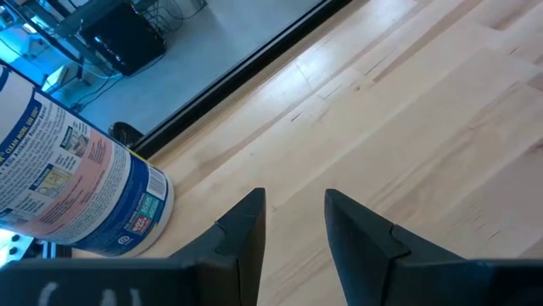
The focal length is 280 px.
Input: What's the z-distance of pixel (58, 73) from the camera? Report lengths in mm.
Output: 3053 millimeters
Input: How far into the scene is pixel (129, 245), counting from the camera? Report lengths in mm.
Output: 271 millimeters
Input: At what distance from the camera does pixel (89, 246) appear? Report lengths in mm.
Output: 250 millimeters
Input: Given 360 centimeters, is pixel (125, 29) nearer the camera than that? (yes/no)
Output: yes
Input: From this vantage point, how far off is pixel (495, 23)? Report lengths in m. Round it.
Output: 0.27 meters
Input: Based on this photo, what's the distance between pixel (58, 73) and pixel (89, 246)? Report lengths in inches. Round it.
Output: 147 inches
